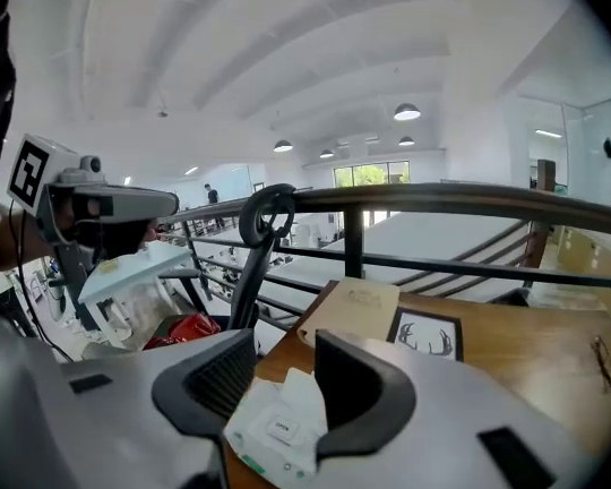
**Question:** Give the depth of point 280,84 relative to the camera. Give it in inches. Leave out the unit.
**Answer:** 119.3

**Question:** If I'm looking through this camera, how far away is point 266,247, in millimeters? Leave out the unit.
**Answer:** 383

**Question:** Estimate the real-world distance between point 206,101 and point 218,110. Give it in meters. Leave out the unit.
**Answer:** 0.499

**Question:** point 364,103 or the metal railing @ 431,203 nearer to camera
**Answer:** metal railing @ 431,203

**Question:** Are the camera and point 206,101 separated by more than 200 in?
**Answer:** No

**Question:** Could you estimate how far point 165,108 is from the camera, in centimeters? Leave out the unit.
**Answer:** 244.8

